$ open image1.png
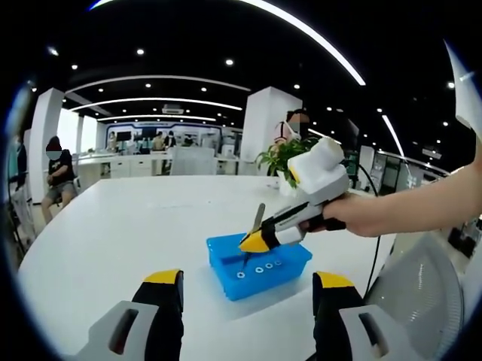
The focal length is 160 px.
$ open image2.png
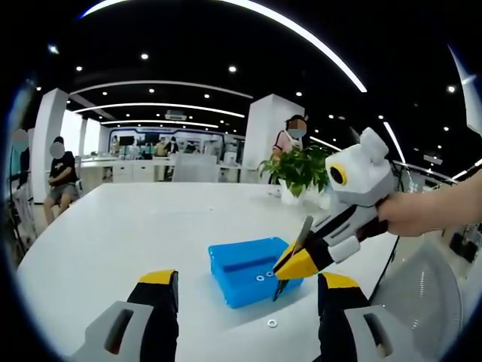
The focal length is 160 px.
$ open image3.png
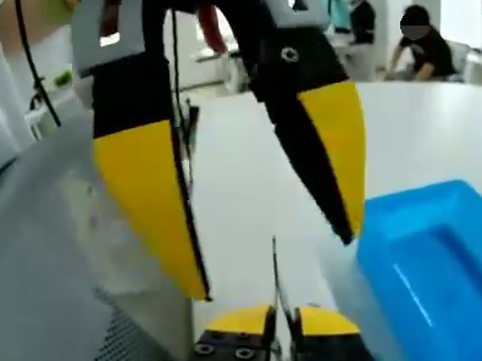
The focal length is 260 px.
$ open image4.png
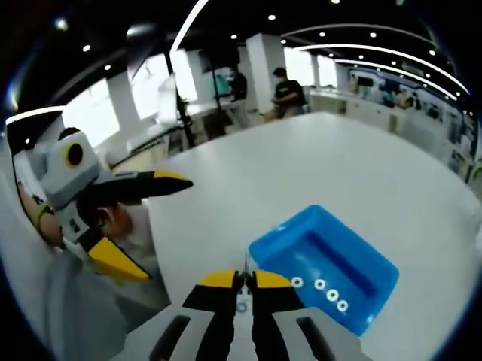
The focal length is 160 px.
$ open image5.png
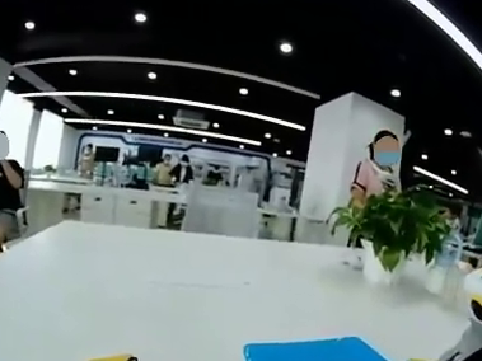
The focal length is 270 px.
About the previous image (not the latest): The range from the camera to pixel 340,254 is 18.9 cm.
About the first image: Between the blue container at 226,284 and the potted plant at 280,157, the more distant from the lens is the potted plant.
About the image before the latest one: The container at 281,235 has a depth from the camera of 20.3 cm.
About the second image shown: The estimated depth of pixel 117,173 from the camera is 186.4 cm.
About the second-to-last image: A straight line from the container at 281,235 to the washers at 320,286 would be 9.2 cm long.
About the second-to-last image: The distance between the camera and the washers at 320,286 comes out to 16.7 cm.
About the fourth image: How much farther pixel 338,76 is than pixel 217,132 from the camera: 157.8 cm.
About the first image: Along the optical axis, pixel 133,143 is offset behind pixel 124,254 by 347.0 cm.
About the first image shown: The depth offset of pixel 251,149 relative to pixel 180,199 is 272.1 cm.
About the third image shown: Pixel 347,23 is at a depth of 136.6 cm.
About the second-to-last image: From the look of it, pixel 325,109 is 256.3 cm from the camera.
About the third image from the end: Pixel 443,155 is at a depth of 30.1 cm.
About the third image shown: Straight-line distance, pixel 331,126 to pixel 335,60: 2.1 cm.
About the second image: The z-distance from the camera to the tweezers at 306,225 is 17.3 cm.
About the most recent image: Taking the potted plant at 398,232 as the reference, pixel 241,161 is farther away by 456.6 cm.
